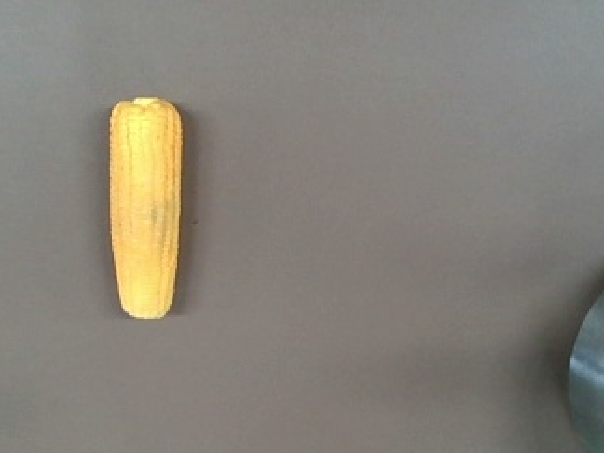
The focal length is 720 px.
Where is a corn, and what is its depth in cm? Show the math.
Pixel: (150, 207)
Edges: (146, 97), (146, 319)
Size in the image = 319 − 97 = 222 px
Physical size ≈ 15.6 cm
Depth = focal length × physical size ÷ size in the image = 720 × 15.6 ÷ 222 = 50.6 cm
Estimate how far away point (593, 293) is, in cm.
56.5
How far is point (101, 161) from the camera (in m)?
0.531
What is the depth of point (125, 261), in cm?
51.1
